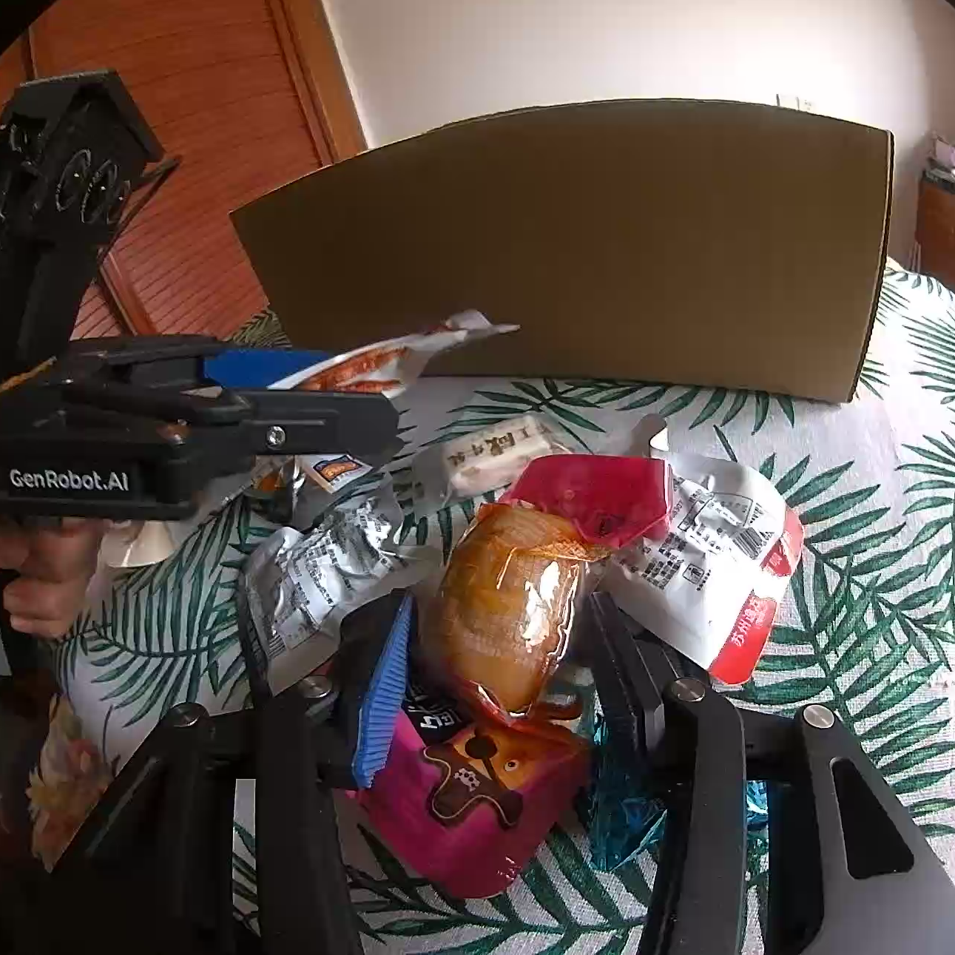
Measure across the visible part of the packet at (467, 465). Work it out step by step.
Actual span ≈ 6.0 cm
Edge pixels: (412, 486), (557, 432)
Apparent span = √((557 - 412)² + (486 - 432)²) = 155 px
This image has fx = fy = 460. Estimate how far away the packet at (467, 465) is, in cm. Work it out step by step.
Distance = focal length · actual span / apparent span = 460 · 6.0 / 155 = 17.8 cm
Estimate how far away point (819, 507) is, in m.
0.131
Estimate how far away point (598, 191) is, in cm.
13.3
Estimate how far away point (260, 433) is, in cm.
10.4
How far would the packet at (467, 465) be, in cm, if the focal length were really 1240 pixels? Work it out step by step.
Distance = focal length · actual span / apparent span = 1240 · 6.0 / 155 = 48.0 cm
